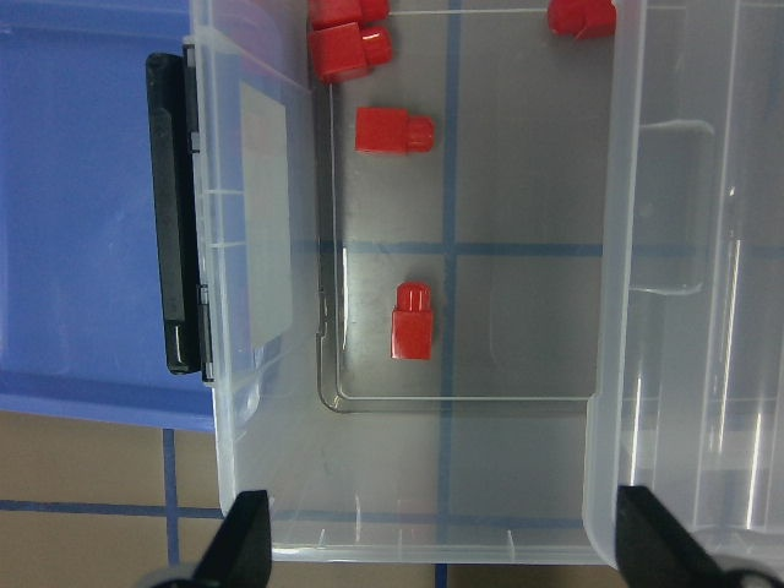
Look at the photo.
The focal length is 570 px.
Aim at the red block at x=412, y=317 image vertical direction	up
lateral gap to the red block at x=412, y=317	0.2 centimeters left
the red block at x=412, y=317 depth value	42.8 centimeters
